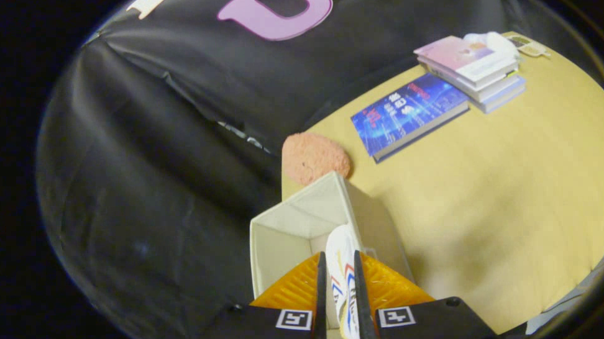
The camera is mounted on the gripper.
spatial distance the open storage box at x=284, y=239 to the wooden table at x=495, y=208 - 0.387 meters
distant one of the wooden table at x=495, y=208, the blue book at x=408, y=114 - The blue book
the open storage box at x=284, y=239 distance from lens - 0.372 meters
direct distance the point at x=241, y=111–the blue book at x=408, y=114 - 0.580 meters
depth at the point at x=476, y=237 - 0.210 meters
